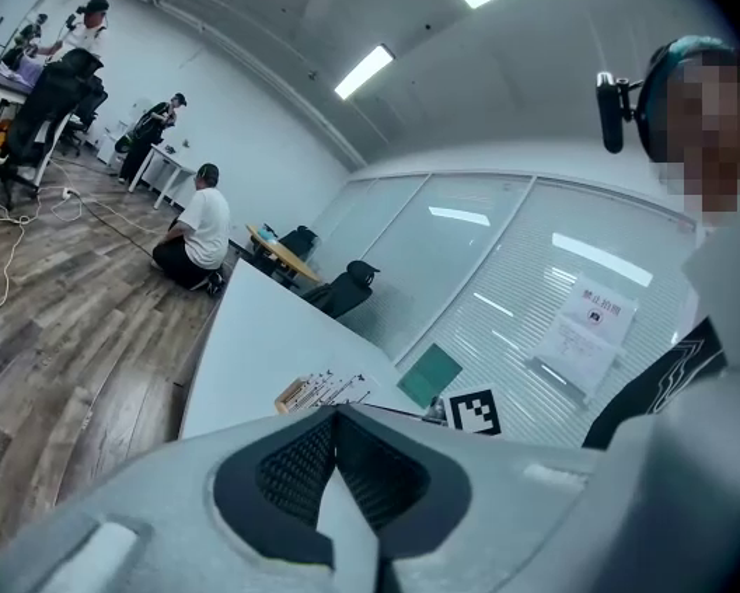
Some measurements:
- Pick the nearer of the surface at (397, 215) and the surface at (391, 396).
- The surface at (391, 396).
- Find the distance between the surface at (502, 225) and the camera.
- 1.31 meters.
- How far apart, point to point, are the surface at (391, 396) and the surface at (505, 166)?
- 1.98 meters.
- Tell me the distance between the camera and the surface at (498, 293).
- 1.12 meters.
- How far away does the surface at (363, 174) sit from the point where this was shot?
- 3.53 meters.
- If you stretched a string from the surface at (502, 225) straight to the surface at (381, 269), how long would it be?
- 1.01 meters.
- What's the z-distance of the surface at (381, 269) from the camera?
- 1.89 meters.
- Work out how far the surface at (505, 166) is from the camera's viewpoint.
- 1.53 meters.
